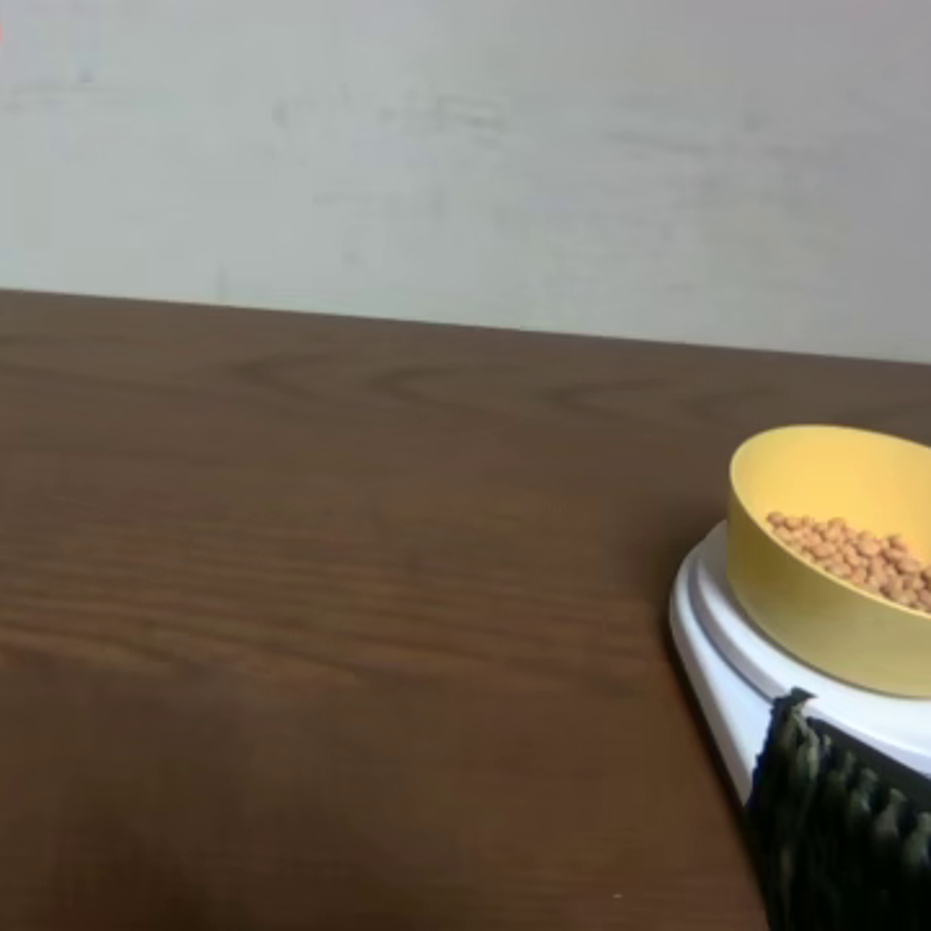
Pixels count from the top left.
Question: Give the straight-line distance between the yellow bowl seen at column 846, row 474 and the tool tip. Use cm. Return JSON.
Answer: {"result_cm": 32.9}

